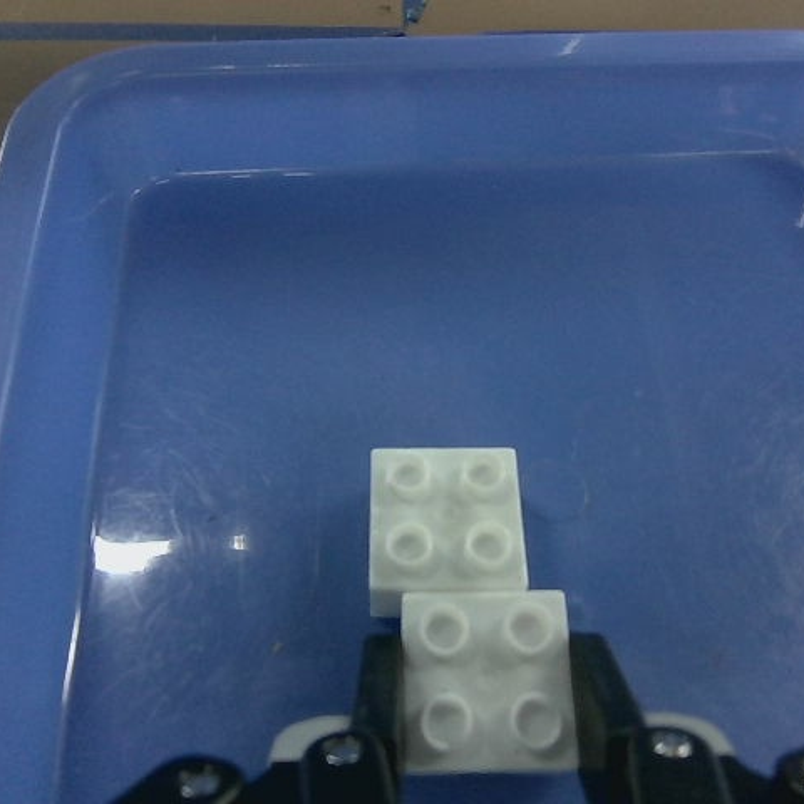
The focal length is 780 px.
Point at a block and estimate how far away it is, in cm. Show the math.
Position in the image: (488, 690)
Endpoints: (488, 594), (491, 771)
Size in the image = √((491 - 488)² + (771 - 594)²) = 177 px
Physical size ≈ 3.1 cm
Distance from the camera = focal length × physical size / size in the image = 780 × 3.1 / 177 = 13.7 cm
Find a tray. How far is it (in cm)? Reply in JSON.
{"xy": [645, 260], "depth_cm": 23.0}
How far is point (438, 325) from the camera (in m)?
0.215
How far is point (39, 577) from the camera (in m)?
0.166
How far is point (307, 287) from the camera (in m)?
0.220
